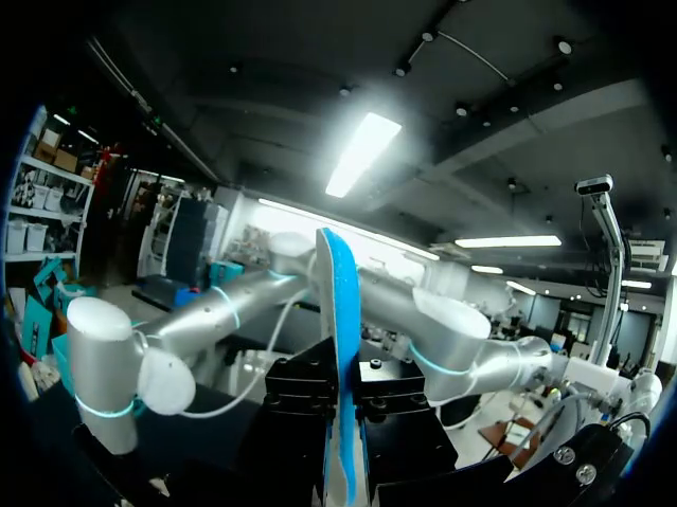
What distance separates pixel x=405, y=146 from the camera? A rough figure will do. About 267 centimetres.
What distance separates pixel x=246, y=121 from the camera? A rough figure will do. About 304 centimetres.
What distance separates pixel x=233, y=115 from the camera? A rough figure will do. About 293 centimetres.
